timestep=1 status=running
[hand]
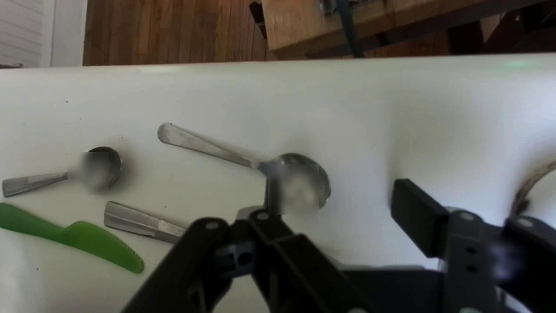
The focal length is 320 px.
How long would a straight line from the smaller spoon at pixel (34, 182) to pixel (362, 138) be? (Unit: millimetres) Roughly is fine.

277 millimetres

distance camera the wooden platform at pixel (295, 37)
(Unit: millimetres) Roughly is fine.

273 millimetres

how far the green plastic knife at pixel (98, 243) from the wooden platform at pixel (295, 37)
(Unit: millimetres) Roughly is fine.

230 millimetres

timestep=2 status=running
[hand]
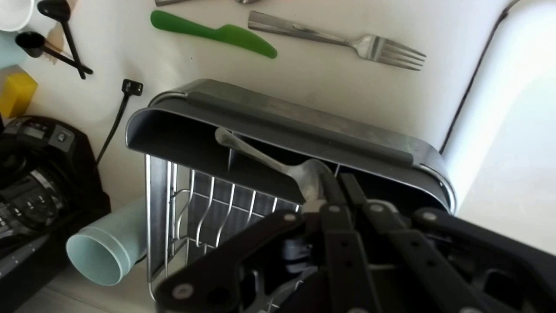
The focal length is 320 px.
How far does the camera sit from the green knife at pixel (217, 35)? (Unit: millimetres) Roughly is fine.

401 millimetres

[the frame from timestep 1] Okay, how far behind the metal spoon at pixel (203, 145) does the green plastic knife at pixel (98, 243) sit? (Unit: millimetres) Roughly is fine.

32 millimetres

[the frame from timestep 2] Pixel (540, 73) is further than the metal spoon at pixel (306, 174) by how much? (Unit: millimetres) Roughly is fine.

122 millimetres

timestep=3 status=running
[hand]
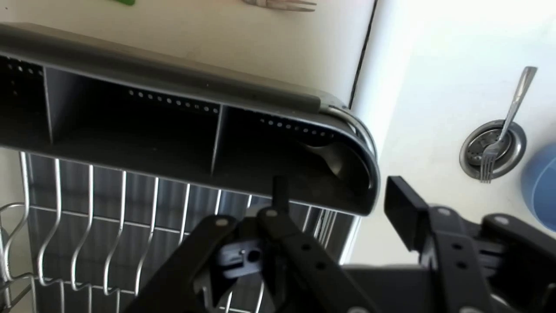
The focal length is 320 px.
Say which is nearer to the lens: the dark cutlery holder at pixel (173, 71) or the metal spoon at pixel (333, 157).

the dark cutlery holder

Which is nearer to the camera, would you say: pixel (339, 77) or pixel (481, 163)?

pixel (339, 77)

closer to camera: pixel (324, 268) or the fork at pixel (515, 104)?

pixel (324, 268)

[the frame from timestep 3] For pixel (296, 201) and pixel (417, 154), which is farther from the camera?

pixel (417, 154)

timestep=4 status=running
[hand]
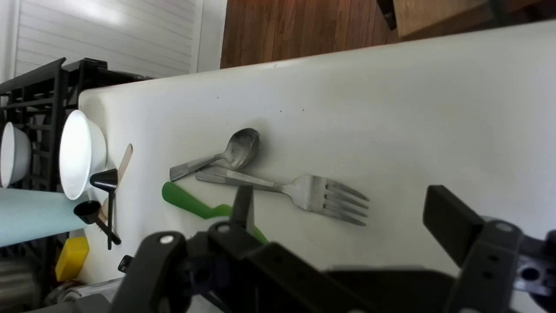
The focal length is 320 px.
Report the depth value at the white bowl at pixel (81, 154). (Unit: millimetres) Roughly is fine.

512 millimetres

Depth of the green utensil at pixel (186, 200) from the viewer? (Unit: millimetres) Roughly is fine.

336 millimetres

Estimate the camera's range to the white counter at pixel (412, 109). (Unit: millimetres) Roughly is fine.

189 millimetres

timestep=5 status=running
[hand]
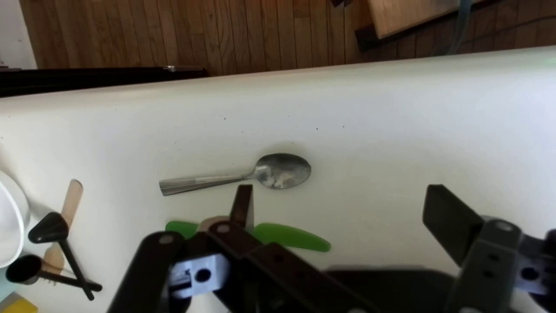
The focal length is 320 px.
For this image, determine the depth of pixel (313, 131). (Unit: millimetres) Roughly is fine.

280 millimetres

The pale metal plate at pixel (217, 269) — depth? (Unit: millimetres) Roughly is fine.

115 millimetres

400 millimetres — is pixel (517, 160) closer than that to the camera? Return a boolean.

true

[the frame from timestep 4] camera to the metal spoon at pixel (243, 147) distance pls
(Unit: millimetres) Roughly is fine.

270 millimetres

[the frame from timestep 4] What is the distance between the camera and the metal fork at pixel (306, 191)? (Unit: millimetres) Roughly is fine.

237 millimetres

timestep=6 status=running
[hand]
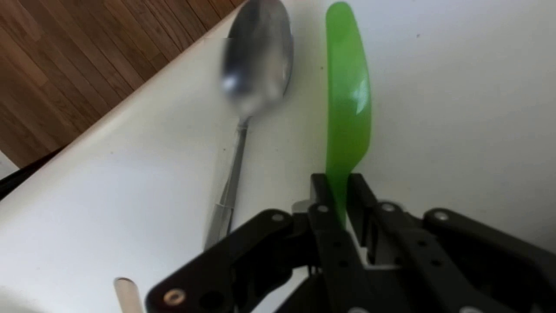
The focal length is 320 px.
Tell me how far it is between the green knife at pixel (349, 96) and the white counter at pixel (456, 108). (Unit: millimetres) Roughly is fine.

62 millimetres

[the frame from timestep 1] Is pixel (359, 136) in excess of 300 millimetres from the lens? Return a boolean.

false

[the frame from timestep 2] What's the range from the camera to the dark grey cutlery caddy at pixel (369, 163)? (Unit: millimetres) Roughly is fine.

262 millimetres

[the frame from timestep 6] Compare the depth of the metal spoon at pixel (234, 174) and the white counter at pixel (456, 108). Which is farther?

the metal spoon

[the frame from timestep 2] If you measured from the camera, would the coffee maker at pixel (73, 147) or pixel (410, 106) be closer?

pixel (410, 106)

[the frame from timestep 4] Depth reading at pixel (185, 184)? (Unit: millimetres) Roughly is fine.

344 millimetres

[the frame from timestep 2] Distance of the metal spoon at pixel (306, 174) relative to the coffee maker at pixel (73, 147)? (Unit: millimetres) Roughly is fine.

485 millimetres

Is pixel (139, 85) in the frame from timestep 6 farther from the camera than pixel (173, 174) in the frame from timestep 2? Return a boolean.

true

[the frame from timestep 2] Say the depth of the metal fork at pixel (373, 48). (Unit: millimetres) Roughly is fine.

356 millimetres

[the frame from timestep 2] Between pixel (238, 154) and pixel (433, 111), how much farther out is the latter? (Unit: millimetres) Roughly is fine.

52 millimetres

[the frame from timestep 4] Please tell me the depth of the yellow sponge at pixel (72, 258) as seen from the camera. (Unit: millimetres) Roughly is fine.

520 millimetres

